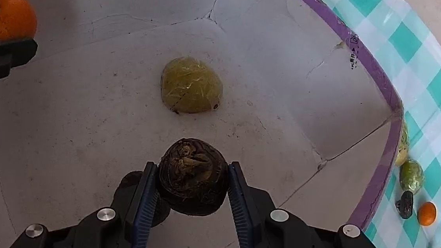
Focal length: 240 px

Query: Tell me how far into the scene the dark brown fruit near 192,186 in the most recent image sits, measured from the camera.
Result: 107 millimetres
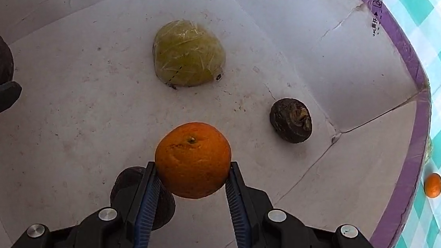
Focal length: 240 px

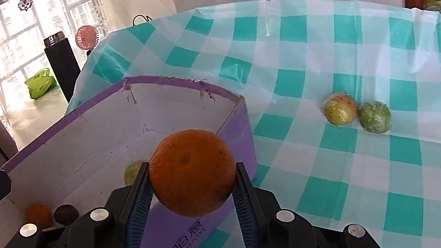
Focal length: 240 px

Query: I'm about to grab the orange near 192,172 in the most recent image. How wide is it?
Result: 39 millimetres
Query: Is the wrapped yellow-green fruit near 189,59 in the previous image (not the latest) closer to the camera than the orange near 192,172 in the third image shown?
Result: Nope
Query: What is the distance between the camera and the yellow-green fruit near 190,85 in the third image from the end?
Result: 217 millimetres
